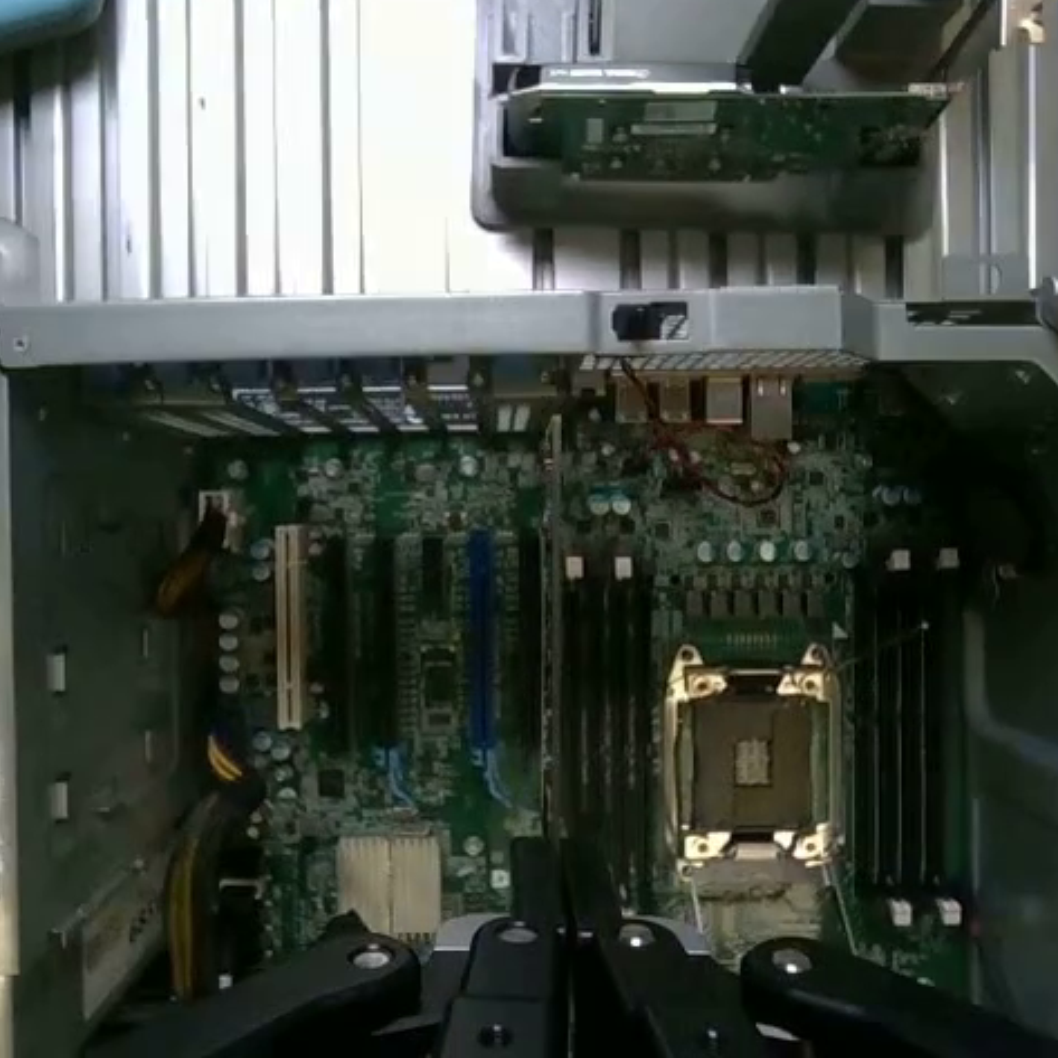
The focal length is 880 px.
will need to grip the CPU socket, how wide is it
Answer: My estimate is 7 cm.
